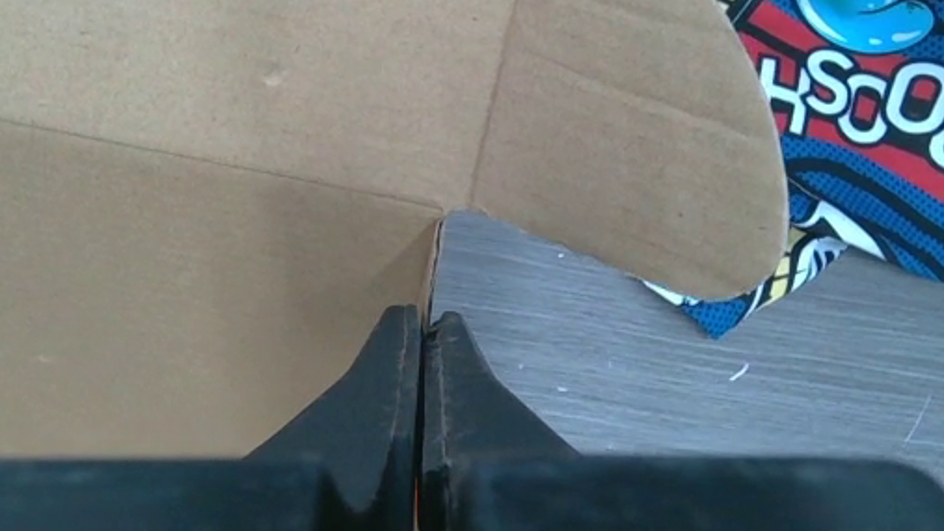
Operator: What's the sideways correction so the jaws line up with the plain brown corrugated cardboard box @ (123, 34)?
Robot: 1.8 inches left, roughly.
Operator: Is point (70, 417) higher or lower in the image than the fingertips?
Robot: Point (70, 417) is lower in the image.
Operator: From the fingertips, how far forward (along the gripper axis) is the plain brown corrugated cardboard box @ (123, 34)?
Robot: It's 0.9 inches.
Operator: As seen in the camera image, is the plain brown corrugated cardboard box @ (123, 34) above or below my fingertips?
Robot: In the camera image, the plain brown corrugated cardboard box @ (123, 34) is above the fingertips.
